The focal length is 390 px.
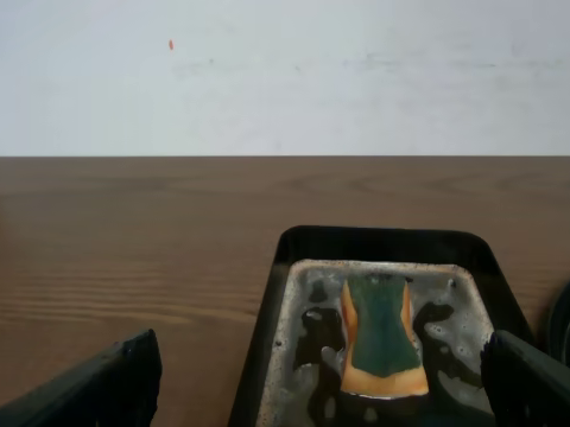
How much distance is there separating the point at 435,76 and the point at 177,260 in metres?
0.423

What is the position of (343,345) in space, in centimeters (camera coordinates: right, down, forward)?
(4.5, 10.0, 28.9)

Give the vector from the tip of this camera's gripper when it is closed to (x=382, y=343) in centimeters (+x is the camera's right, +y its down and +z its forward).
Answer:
(5.8, 5.4, 16.1)

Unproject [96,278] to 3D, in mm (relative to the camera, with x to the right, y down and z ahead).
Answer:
(-177, 61, 382)

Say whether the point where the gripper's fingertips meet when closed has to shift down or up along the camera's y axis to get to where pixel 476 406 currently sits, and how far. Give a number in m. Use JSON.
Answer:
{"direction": "down", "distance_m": 0.092}

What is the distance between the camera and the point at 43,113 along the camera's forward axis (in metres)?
0.614

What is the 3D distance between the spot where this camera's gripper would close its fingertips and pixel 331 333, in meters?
0.215

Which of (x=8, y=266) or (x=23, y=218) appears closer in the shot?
(x=8, y=266)

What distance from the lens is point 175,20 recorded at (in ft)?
1.732

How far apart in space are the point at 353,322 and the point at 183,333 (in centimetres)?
13.6

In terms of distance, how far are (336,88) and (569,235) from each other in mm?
352

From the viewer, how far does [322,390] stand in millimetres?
258

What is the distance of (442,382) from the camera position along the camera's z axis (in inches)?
10.04

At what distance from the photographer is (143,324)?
0.327m

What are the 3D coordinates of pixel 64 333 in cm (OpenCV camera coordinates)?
(-17.5, 9.6, 32.4)

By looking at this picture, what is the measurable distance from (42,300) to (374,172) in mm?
417

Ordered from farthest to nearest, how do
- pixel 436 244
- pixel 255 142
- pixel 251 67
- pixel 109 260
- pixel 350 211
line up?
pixel 255 142
pixel 251 67
pixel 350 211
pixel 109 260
pixel 436 244

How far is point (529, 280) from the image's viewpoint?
13.39 inches

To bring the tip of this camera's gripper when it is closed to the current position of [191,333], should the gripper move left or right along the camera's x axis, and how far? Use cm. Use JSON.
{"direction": "left", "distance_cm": 8.2}

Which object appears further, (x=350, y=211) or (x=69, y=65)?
(x=69, y=65)

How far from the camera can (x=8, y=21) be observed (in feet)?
1.810

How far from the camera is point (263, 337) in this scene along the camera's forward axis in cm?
28.4

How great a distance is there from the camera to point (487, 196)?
0.478 m

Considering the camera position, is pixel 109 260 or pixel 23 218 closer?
pixel 109 260

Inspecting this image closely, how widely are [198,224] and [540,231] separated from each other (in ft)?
1.273

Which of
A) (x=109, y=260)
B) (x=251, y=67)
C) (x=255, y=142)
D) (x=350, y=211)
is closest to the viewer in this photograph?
(x=109, y=260)

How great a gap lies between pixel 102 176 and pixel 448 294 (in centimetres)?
49.2
